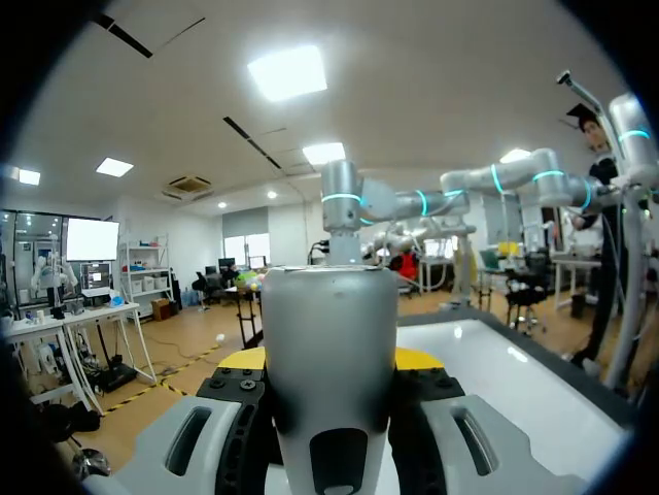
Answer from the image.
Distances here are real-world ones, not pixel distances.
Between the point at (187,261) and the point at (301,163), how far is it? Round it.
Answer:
Around 3.6 metres.
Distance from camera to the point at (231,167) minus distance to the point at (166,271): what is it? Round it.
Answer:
Around -0.6 metres.
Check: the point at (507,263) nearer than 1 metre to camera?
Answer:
No.
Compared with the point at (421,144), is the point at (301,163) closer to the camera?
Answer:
No.
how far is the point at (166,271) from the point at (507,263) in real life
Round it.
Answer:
Around 7.3 metres.
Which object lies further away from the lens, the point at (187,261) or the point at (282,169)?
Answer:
The point at (187,261).
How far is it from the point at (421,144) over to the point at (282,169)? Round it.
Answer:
Around 2.4 metres.
